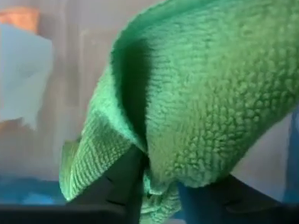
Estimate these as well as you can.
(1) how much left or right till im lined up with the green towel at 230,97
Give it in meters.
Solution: 0.015 m to the right.
